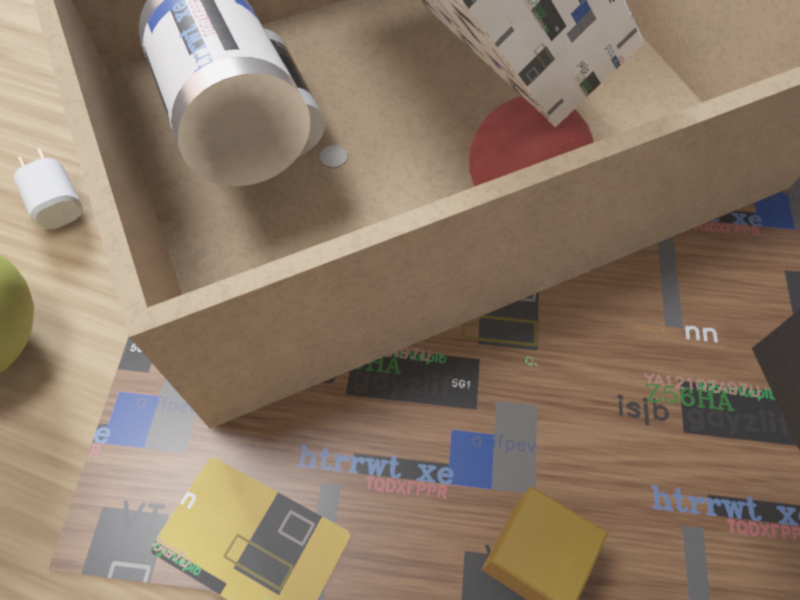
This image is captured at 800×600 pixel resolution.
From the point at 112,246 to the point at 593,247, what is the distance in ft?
0.827

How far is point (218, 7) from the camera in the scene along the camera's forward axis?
1.116ft

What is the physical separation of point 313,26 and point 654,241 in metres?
0.300

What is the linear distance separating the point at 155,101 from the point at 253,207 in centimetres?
12.2

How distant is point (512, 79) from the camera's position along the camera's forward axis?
0.343 meters

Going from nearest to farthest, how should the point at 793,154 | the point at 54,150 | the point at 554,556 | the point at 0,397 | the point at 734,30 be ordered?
the point at 554,556 → the point at 0,397 → the point at 793,154 → the point at 734,30 → the point at 54,150

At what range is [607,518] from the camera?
0.329m

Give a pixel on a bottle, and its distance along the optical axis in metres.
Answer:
(223, 89), 0.306 metres

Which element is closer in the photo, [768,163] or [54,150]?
[768,163]

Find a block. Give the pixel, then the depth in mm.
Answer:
(545, 549), 285 mm

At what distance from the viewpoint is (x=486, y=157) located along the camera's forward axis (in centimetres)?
36.5

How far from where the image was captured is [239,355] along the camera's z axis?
0.963 feet

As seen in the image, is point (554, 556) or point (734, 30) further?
point (734, 30)

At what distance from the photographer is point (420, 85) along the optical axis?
0.467m

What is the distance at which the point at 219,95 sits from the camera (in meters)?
0.308

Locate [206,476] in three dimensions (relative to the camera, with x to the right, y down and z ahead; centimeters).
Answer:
(-10.1, 9.3, 33.7)

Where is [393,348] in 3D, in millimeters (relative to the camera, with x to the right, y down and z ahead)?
(-4, 28, 366)

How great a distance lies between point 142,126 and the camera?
44.6cm

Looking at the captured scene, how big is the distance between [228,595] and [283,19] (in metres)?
0.407
